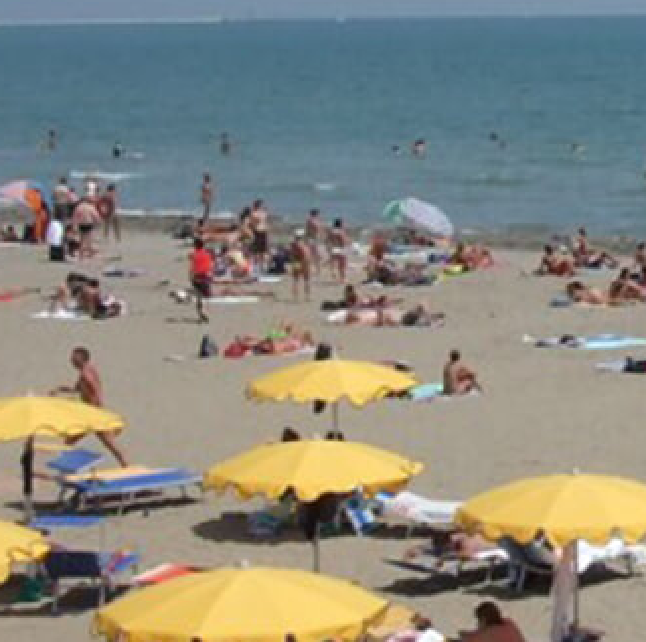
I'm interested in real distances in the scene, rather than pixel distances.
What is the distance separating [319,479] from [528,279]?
21045 millimetres

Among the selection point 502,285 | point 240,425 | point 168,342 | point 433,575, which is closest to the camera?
point 433,575

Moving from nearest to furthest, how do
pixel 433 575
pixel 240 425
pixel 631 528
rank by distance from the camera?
pixel 631 528, pixel 433 575, pixel 240 425

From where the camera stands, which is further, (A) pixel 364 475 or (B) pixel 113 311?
(B) pixel 113 311

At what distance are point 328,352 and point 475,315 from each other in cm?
1288

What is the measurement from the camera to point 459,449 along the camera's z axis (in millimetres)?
19685

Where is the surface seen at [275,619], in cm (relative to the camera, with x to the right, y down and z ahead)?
(-22, 138, 972)

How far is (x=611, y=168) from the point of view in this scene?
62.7 m

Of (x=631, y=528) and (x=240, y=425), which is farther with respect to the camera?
(x=240, y=425)

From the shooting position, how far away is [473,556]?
14.8 metres

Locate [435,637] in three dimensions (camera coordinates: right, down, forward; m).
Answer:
(0.65, 1.84, 12.21)

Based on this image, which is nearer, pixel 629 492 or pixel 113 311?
pixel 629 492

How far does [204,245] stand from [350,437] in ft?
44.6

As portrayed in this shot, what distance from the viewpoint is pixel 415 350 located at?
2655 cm

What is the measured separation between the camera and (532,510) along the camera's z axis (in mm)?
11727

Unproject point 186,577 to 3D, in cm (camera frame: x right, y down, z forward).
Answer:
(-67, 126, 1034)

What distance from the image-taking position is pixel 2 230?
136 ft

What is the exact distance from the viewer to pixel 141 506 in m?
17.5

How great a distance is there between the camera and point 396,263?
35886mm

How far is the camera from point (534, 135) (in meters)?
78.0

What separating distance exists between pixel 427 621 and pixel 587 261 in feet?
75.0

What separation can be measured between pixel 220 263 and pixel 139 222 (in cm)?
1525

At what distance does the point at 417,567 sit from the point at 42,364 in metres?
11.3
